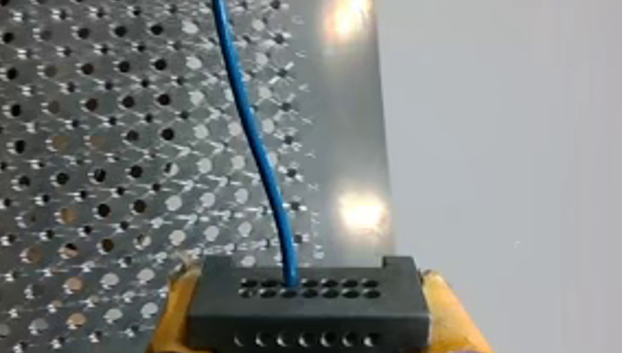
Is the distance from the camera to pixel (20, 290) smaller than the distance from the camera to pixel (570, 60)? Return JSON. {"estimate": true}
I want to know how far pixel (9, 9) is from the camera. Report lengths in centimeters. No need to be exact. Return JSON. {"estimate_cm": 36}
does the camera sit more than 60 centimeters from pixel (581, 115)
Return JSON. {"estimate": true}
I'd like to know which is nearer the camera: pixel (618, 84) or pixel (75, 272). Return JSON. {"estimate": "pixel (75, 272)"}
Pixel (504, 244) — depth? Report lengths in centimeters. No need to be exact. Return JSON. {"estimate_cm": 106}
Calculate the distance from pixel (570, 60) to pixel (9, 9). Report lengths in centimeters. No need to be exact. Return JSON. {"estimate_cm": 94}
